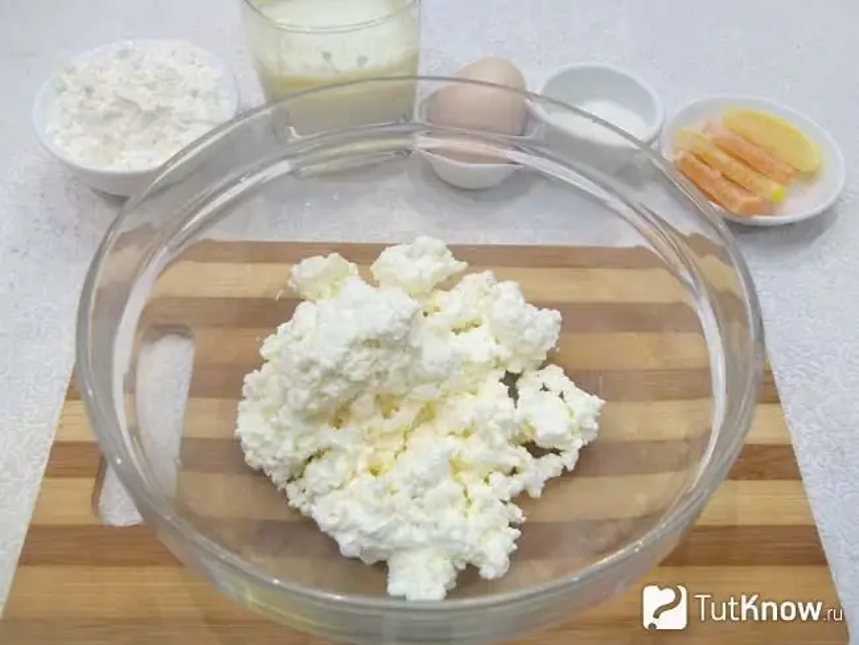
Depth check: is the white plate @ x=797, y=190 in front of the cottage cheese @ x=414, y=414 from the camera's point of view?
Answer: No.
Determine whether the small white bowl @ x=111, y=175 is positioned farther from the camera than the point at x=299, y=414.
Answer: Yes.
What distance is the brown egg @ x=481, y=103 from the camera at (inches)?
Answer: Roughly 30.1 inches.
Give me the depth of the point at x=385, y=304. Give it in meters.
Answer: Around 0.647 meters.
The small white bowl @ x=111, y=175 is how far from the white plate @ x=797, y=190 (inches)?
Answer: Roughly 13.9 inches.
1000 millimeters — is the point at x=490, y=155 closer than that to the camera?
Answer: Yes.
